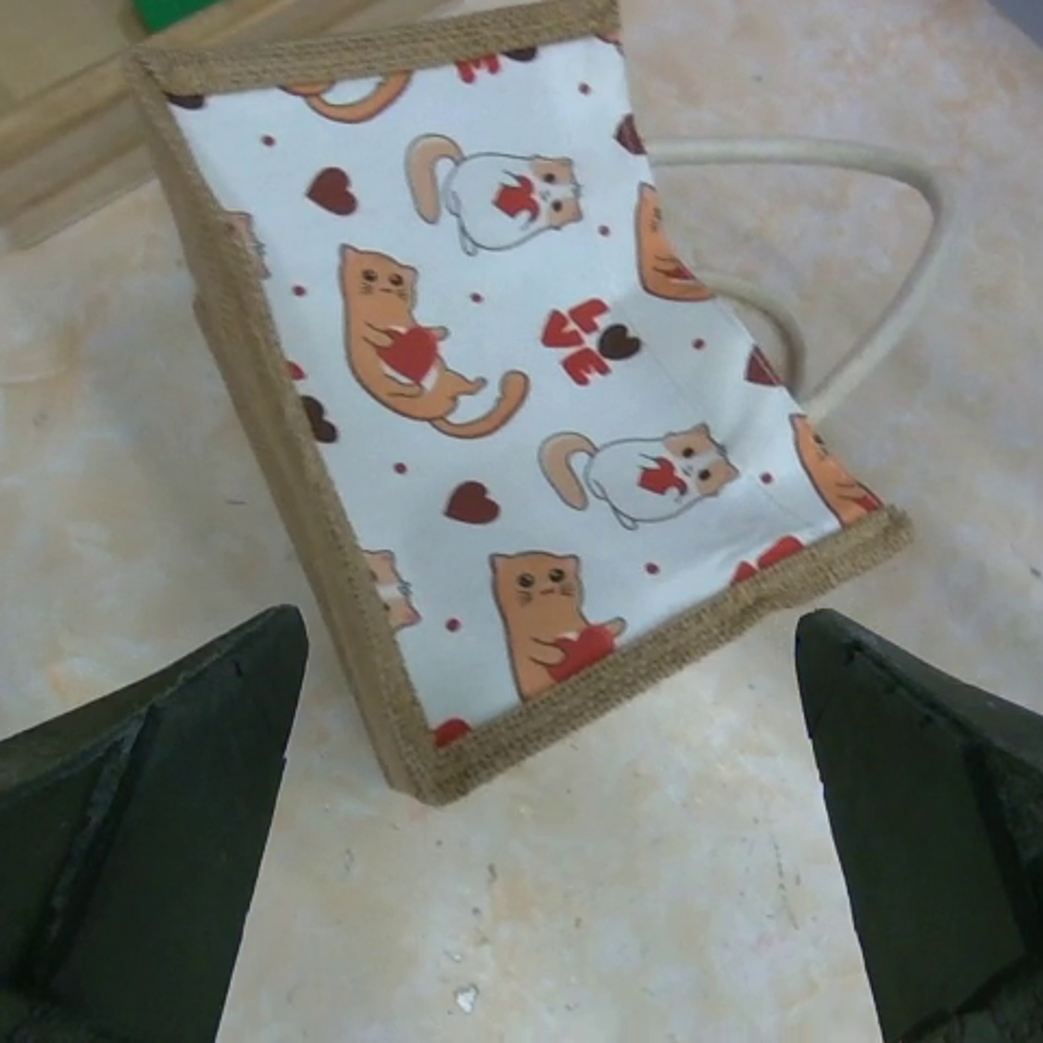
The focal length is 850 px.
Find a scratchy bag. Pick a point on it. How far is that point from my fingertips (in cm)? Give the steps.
Where the fingertips would meet: at (551, 632), depth ~ 14.9 cm
Scratchy bag: at (550, 479), depth ~ 24.7 cm
Forward = object depth - fingertip depth = 24.7 - 14.9 = 9.8 cm
Right of the fingertips ~ 0.1 cm
Down from the fingertips ~ -3.2 cm
Total distance = sqrt(forward**2 + right**2 + down**2) = sqrt(9.8**2 + 0.1**2 + (-3.2)**2) = 10.3 cm
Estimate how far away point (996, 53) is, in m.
0.495
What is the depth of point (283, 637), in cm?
14.1
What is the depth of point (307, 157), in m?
0.253
